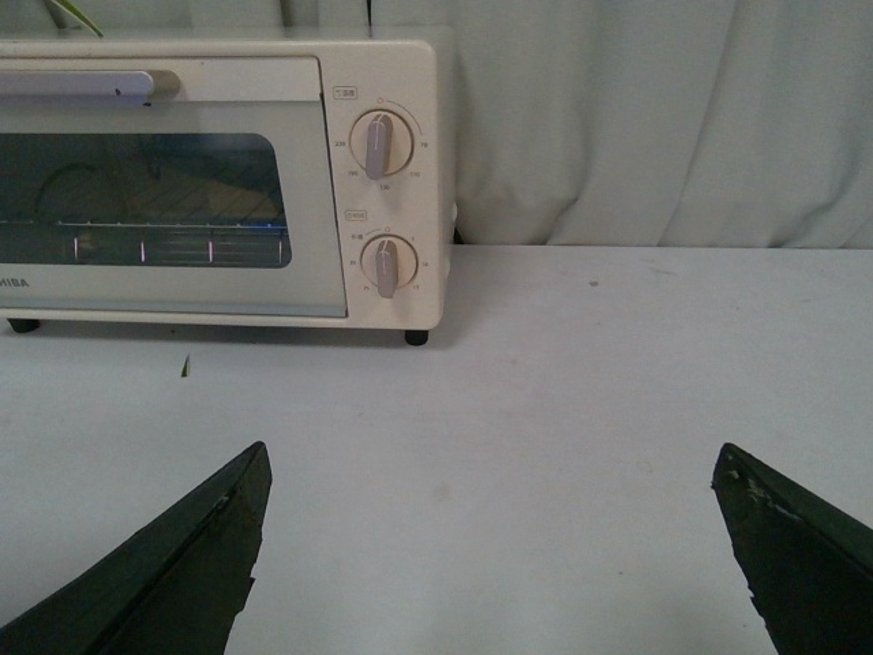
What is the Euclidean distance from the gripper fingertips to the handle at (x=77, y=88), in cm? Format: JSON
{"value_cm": 31.5}
